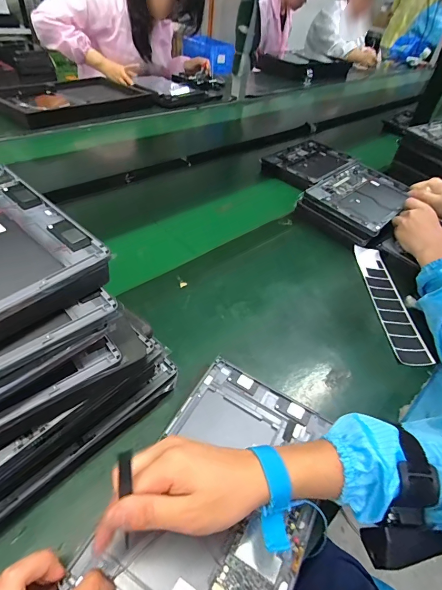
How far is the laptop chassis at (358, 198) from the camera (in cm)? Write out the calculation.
Edge pixels: (303, 192), (389, 235)
Actual size ≈ 21.3 cm
Apparent size = √((389 - 303)² + (235 - 192)²) = 96 px
Focal length ≈ 340 px
Distance = focal length × actual size / apparent size = 340 × 21.3 / 96 = 75.4 cm
